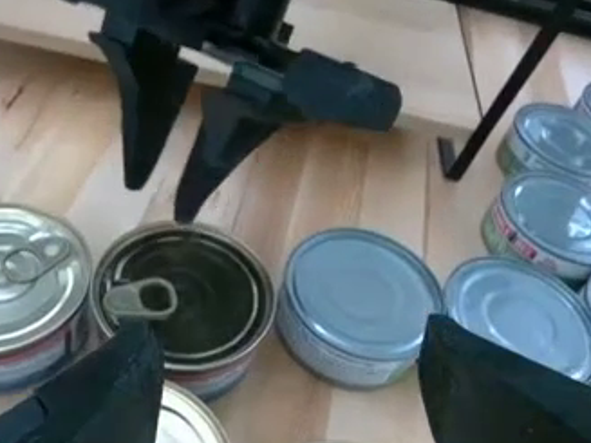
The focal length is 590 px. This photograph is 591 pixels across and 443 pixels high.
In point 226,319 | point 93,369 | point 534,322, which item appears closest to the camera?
point 93,369

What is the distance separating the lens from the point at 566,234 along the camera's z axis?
395mm

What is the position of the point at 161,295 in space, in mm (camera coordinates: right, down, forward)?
(-65, 36, 278)

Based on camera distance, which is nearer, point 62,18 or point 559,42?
point 62,18

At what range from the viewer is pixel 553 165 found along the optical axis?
450mm

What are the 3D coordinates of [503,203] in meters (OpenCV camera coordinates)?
(0.137, -0.011, 0.406)

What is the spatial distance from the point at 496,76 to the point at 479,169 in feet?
0.50

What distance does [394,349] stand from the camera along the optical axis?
301 mm

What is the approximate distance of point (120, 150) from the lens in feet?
1.34

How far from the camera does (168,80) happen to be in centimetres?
30.1

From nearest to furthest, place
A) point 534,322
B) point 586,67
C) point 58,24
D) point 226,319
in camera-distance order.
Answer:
1. point 226,319
2. point 534,322
3. point 58,24
4. point 586,67

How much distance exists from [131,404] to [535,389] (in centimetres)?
5.4

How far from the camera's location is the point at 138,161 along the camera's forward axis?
308 millimetres

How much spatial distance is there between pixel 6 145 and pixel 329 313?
24.9 cm

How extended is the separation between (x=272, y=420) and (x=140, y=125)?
0.17m

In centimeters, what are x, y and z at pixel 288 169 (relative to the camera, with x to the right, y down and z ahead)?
(-0.6, -3.8, 43.3)

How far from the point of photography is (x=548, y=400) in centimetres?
7.4

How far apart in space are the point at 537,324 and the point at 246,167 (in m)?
0.21

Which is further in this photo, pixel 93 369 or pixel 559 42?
pixel 559 42

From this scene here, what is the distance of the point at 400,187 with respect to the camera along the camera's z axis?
44.8cm

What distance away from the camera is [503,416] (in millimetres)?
79

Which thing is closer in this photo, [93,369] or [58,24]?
[93,369]
